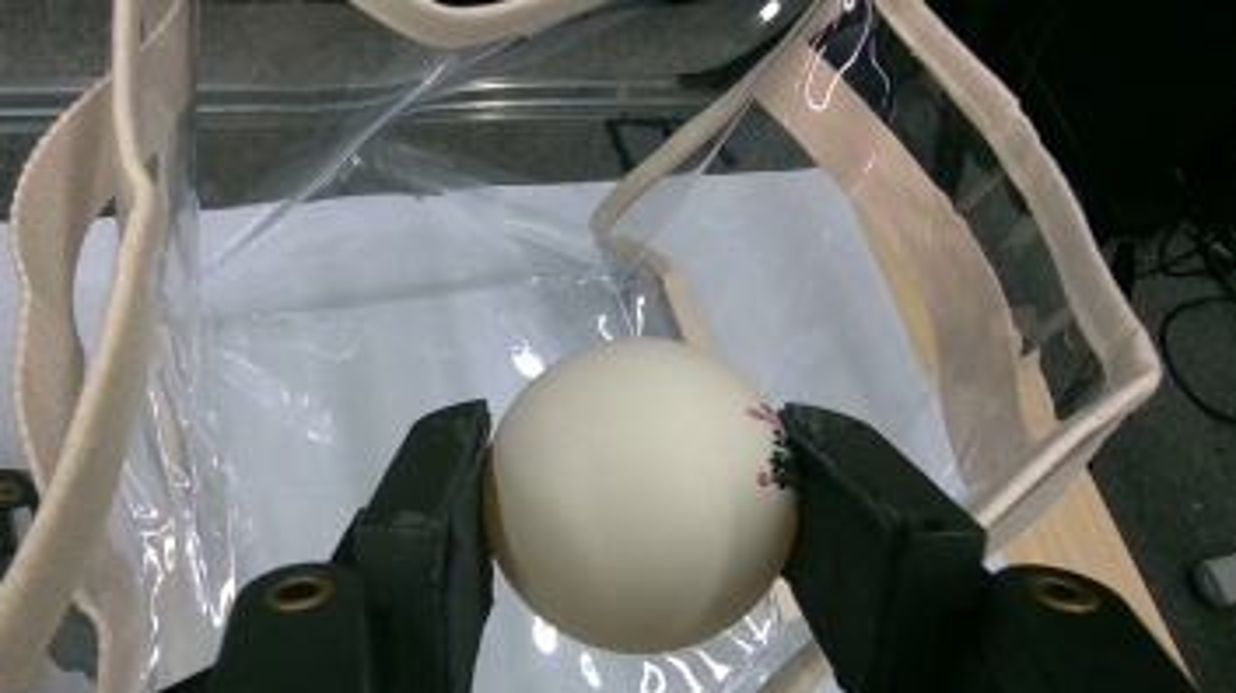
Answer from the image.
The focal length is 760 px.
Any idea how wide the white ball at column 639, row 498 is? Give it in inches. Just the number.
1.4
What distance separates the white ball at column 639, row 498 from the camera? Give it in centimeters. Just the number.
8.3
